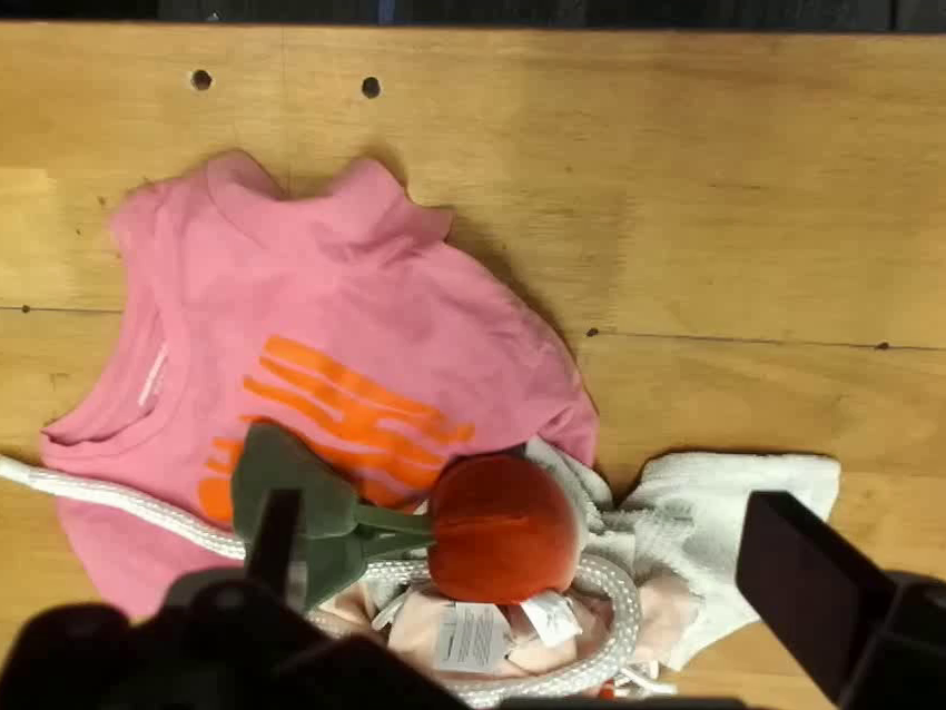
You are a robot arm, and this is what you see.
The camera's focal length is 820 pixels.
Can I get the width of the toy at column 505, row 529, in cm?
7.1
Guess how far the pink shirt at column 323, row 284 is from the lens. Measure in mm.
397
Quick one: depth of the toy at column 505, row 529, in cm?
38.3
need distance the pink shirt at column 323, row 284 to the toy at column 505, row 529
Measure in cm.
14.6
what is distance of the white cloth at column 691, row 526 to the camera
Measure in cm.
44.3
